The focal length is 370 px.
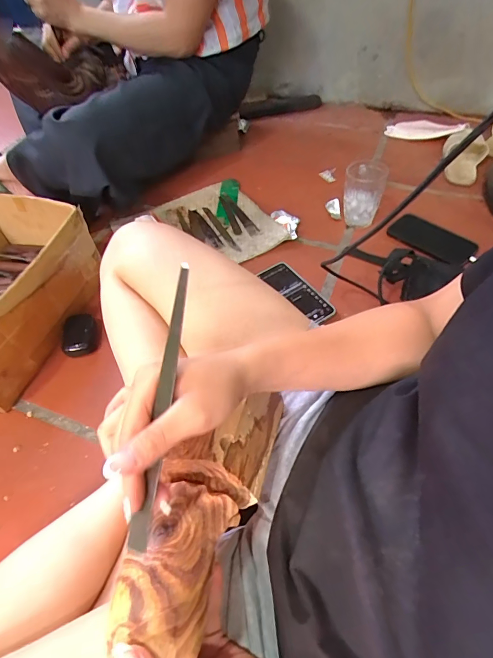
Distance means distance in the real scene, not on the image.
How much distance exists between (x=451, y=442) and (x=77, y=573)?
1.208ft

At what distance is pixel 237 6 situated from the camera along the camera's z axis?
2.579ft

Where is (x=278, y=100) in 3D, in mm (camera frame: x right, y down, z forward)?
(114, -804, 1298)

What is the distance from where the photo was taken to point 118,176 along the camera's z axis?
80.4 centimetres

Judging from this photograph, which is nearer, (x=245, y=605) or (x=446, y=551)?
(x=446, y=551)

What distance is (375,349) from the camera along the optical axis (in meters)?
0.331

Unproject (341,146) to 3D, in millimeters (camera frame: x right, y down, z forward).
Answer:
(278, -532, 1079)

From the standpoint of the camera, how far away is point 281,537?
28.6cm

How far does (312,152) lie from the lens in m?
1.061

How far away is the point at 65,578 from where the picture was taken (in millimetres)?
358

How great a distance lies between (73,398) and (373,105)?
1.237 m

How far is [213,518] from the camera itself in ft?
0.918

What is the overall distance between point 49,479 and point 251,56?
1.045m

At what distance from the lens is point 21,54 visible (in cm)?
70.3

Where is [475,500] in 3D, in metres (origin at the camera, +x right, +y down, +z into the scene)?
(0.109, 0.081, 0.175)

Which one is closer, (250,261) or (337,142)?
(250,261)

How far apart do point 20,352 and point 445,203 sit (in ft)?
3.042

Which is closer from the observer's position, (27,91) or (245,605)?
(245,605)

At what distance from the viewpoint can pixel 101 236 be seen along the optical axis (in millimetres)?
840

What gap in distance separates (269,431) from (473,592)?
212 millimetres

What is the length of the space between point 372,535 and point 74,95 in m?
0.974

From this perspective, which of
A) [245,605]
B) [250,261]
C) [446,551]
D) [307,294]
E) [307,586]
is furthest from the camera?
[250,261]

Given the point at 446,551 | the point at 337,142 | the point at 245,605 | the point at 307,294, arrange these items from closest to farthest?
the point at 446,551, the point at 245,605, the point at 307,294, the point at 337,142
